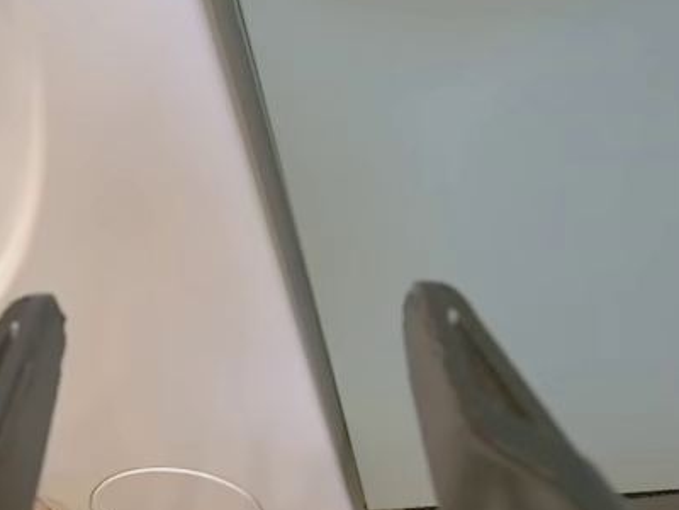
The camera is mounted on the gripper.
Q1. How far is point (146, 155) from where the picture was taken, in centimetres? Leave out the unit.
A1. 34

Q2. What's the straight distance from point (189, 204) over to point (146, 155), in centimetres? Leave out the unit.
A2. 3

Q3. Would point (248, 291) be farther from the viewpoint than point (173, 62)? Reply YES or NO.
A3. YES

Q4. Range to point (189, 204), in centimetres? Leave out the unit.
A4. 36

